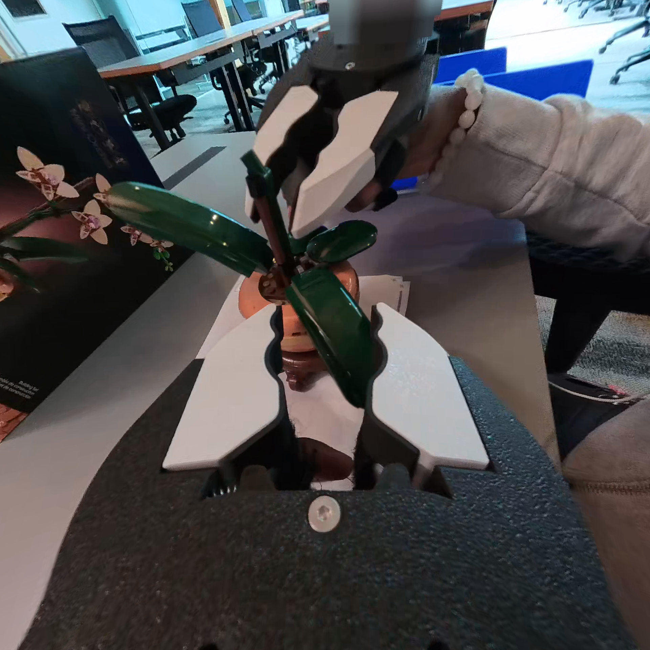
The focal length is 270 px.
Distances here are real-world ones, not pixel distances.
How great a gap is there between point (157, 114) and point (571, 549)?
10.225 feet

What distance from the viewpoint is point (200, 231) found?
144mm

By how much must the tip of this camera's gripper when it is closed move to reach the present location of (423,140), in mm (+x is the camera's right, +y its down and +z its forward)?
(71, -124, 52)

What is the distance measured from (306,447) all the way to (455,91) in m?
0.257

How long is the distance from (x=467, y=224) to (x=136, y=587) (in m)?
0.360

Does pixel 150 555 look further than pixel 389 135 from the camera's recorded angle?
No

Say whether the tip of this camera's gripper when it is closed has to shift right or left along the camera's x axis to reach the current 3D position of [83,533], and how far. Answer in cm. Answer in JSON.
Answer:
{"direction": "left", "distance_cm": 4.5}

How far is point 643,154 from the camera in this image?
0.190m

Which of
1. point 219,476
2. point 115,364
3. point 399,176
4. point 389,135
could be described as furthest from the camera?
point 115,364

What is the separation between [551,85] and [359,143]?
28.6 cm

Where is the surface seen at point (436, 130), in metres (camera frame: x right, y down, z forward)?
(0.079, -0.139, 0.194)

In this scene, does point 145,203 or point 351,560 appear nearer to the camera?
point 351,560

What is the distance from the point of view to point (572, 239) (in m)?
0.241

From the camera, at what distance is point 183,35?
158.81 inches

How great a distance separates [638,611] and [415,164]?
28.8 cm

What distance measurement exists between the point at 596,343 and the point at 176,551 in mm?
1332

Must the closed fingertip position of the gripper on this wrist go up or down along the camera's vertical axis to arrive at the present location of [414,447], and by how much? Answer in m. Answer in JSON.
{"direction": "down", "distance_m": 0.038}

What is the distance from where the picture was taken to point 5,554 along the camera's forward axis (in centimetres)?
16.6

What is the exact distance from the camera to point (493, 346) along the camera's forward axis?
0.207 m

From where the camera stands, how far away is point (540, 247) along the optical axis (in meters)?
0.310

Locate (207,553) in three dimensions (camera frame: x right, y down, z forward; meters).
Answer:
(-0.019, 0.038, 0.045)

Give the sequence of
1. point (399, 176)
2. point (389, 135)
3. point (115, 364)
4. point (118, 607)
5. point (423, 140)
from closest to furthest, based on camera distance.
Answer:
point (118, 607) → point (389, 135) → point (423, 140) → point (399, 176) → point (115, 364)

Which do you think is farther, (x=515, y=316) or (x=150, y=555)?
(x=515, y=316)

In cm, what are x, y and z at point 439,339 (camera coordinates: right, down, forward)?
(9.2, 1.1, 21.8)

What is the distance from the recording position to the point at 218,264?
331 millimetres

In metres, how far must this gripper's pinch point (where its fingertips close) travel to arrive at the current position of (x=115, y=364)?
0.227

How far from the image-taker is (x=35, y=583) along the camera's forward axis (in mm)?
154
